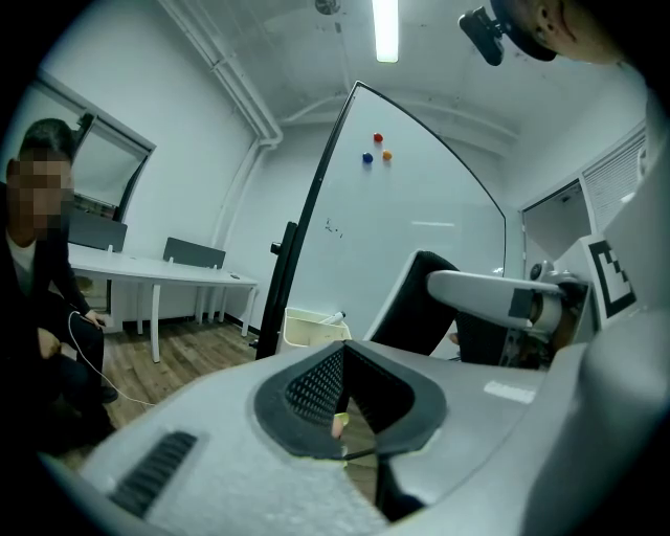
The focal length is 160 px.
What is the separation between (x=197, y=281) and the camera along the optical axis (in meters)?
1.097

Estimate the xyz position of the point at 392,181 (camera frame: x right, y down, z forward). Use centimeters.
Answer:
(14.7, -23.3, 38.2)

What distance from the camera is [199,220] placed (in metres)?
1.534

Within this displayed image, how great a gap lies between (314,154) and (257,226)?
4.424 ft

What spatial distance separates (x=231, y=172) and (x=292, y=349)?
253.6 cm

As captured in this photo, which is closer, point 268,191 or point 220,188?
point 220,188

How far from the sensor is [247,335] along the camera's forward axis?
1.915 metres

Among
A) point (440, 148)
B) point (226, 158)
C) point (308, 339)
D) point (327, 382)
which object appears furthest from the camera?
point (226, 158)

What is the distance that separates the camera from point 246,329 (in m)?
1.921

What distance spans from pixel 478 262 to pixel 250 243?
2.370m

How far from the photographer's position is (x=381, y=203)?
37.1 centimetres

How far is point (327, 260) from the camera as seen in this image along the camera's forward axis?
0.332m

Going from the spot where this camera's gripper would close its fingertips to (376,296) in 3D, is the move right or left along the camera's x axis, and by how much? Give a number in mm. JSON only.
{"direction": "right", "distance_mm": 87}

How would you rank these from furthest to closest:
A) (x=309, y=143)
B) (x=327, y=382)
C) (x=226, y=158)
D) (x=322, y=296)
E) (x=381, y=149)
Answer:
1. (x=309, y=143)
2. (x=226, y=158)
3. (x=381, y=149)
4. (x=322, y=296)
5. (x=327, y=382)

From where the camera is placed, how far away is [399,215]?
389mm

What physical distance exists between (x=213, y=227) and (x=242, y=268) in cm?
69.4

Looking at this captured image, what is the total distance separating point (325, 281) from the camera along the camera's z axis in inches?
13.06

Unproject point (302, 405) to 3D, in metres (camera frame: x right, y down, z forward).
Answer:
(-0.017, 0.067, 0.061)

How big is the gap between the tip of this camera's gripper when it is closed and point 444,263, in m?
0.099

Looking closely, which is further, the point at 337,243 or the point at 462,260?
the point at 462,260

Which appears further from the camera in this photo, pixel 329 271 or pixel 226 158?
pixel 226 158

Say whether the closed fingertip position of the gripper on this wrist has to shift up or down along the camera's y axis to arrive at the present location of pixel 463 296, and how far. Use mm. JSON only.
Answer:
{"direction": "up", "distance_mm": 34}

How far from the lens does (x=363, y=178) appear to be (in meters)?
0.355

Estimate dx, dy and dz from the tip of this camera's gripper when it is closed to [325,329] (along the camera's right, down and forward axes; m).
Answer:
(-0.031, 0.064, 0.180)

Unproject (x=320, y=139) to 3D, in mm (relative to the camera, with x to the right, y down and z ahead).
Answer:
(-250, -1972, 2028)

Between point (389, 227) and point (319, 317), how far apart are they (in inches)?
10.75

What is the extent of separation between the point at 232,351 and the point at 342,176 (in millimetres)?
1968
